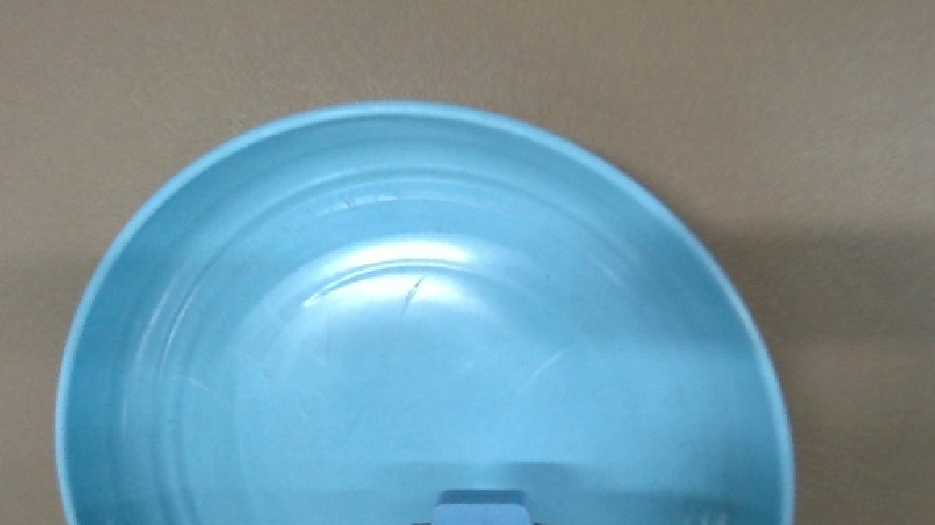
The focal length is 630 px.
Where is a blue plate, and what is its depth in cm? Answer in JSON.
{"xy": [381, 306], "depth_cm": 18.1}
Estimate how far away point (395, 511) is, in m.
0.192
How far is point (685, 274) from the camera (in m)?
0.151
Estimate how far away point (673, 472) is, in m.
0.177
